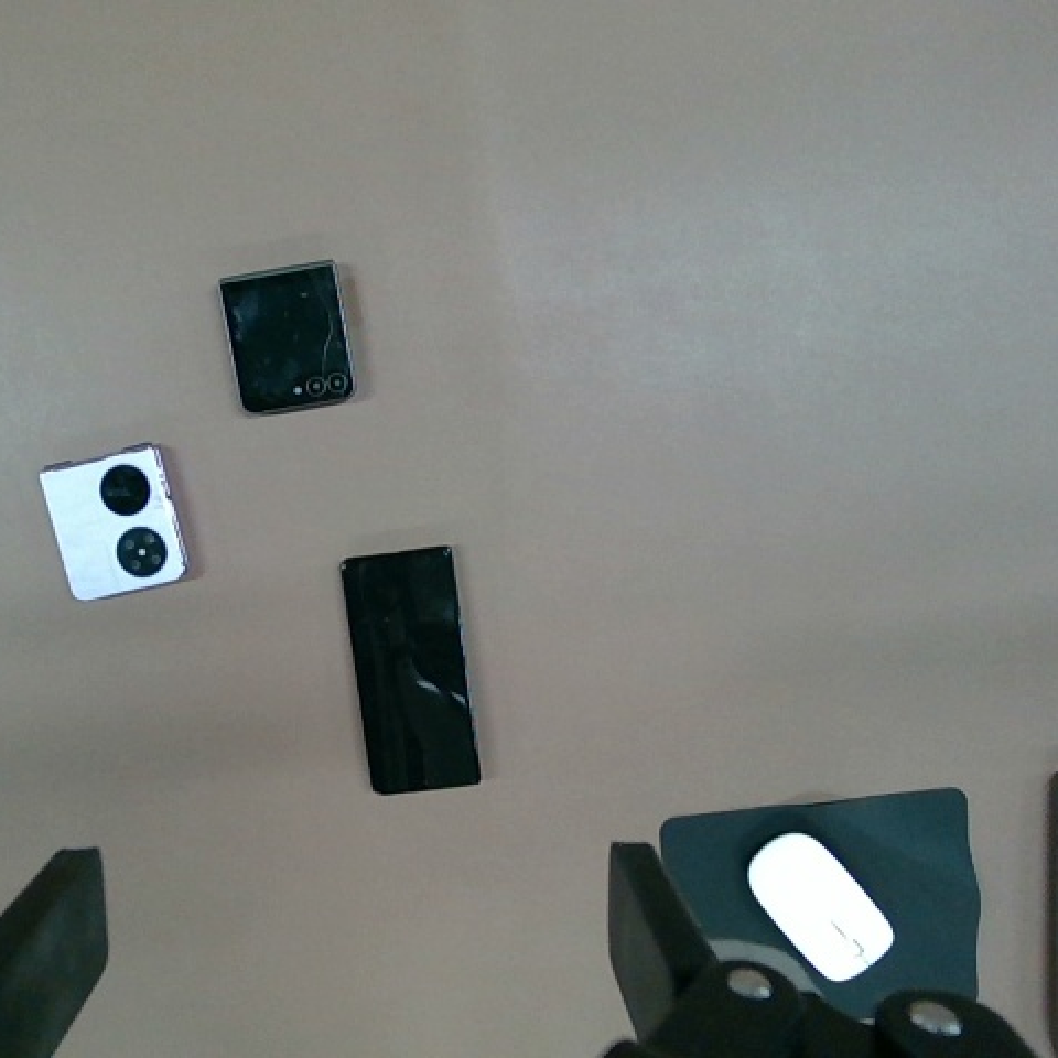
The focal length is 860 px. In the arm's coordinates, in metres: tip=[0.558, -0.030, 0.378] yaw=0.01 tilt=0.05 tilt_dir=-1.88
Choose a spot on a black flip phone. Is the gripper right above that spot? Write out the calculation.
Black flip phone: pixel (400, 596)
Going straight down, the gripper lands at: (408, 555)
Offset right in the image ≈ -0.005 m
Offset up in the image ≈ -0.027 m
Image right, in the arm's axes = (cos(yaw), sin(yaw)) = (cos(0.01), sin(0.01)) = (1.000, 0.010)
Image up, in the arm's axes = (-sin(yaw), cos(yaw)) = (-0.010, 1.000)
Move = offset right × image right + offset up × image up = -0.005 × (1.000, 0.010) + (-0.027) × (-0.010, 1.000) = (-0.005, -0.027) m
New position = tip + move = (0.558, -0.030) + (-0.005, -0.027) = (0.553, -0.057) m
Distance to move = √((-0.005)² + (-0.027)²) = 0.027 m
Lined up (within 0.02 m)? 0.027 ≥ 0.02, so no
